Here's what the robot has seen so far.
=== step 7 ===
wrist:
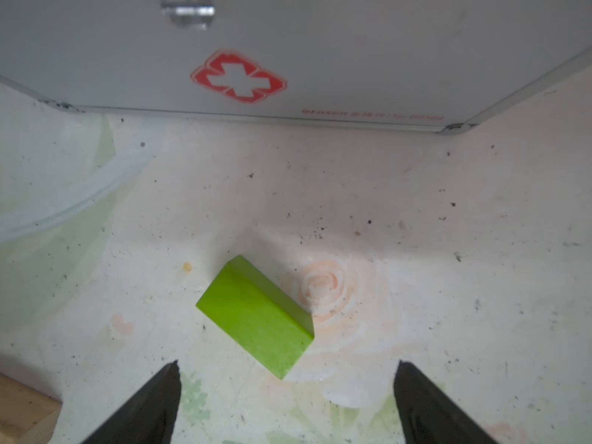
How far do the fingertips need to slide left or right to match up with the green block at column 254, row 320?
Estimate: 17 mm left.
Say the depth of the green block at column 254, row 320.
Roughly 135 mm.
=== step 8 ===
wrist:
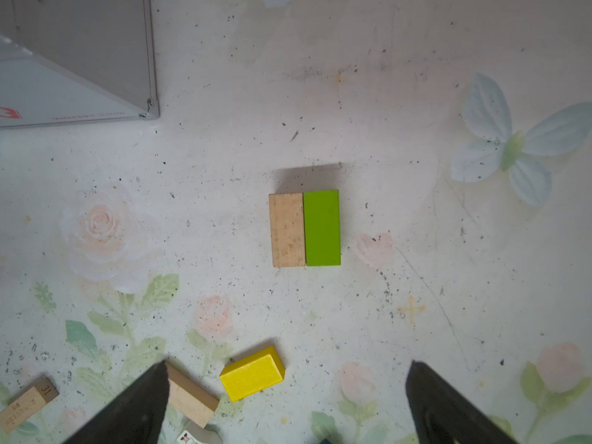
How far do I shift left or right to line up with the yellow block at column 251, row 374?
Should be 34 mm left.
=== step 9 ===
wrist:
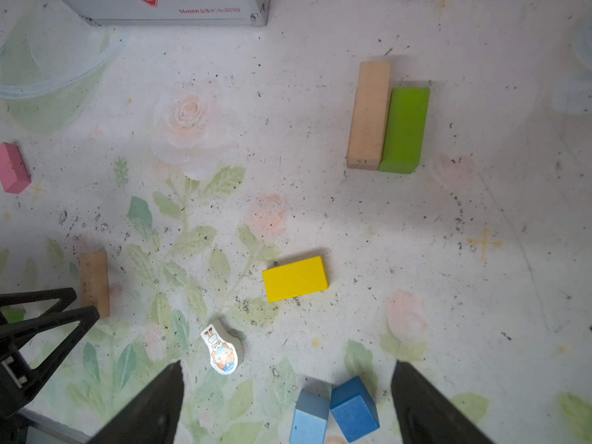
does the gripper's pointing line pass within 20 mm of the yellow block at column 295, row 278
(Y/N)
N.
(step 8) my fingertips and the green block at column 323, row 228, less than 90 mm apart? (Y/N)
N.
